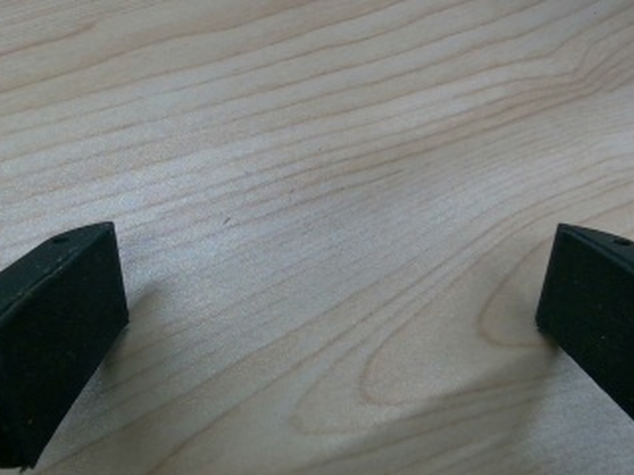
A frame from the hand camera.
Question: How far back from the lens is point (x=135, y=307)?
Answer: About 9.5 cm

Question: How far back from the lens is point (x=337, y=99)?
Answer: About 12.1 cm

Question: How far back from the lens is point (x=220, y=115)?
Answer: About 11.7 cm

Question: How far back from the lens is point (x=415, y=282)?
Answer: About 10.0 cm

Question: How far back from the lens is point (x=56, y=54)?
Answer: About 12.4 cm

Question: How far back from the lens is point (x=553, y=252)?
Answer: About 8.2 cm

